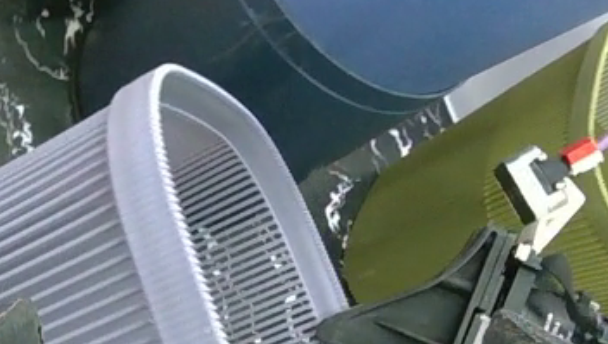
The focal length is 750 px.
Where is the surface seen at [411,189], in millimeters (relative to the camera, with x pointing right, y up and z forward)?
(101, -17, 710)

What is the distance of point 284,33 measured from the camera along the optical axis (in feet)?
1.477

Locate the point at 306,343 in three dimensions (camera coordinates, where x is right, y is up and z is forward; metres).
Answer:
(0.001, -0.102, 0.439)

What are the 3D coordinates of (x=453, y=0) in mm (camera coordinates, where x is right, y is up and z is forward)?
(75, 86, 387)

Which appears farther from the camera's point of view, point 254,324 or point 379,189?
point 379,189

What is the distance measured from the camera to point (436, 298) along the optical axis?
427mm

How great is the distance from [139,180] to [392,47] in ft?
0.786

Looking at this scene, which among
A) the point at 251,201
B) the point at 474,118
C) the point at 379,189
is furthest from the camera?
the point at 379,189

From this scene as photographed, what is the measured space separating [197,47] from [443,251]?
0.915 feet

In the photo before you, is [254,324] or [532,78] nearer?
[254,324]

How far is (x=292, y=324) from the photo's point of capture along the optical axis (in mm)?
441

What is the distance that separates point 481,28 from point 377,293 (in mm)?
358

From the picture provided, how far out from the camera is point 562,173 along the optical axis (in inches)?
17.79

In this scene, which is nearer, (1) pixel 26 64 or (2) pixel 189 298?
(2) pixel 189 298

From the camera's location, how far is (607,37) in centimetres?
58.7

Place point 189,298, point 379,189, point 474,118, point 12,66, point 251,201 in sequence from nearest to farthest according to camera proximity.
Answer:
point 189,298 < point 251,201 < point 12,66 < point 474,118 < point 379,189

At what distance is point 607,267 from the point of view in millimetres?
549

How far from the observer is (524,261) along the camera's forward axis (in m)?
0.416

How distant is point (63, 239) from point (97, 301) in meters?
0.025

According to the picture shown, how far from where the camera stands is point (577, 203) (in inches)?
17.60

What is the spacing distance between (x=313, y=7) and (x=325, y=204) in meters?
0.356

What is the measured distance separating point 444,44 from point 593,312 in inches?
6.89

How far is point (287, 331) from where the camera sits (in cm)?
44.1
